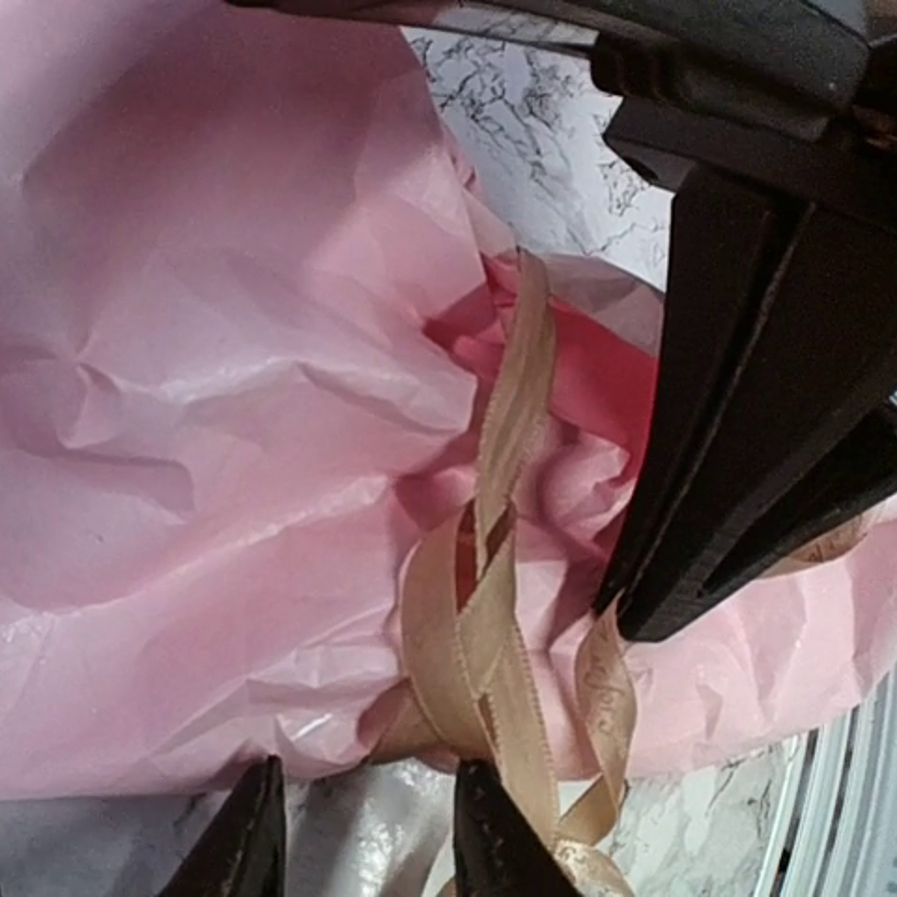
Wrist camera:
From the fingertips, the distance to the pink paper @ <129, 298> comes to 3.2 in.
Measured against the claw, the tan ribbon @ <473, 699> lies right.
